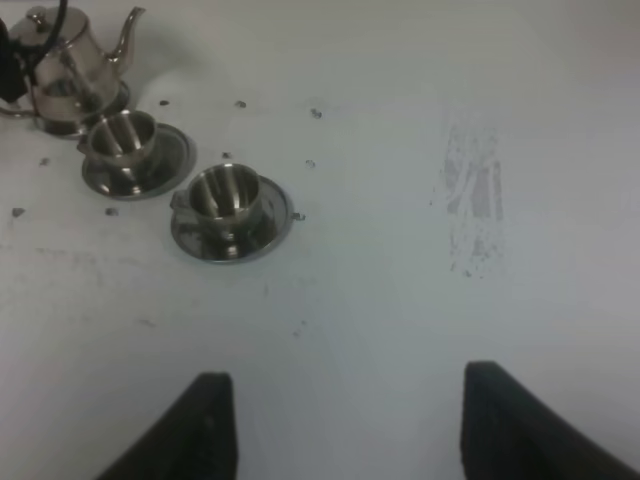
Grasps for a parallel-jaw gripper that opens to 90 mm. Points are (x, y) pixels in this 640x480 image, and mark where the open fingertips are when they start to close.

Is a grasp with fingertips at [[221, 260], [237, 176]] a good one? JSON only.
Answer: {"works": true}

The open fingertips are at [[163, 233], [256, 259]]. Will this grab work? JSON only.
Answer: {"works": false, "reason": "slips"}

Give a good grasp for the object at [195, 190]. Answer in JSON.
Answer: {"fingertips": [[174, 240], [288, 221]]}

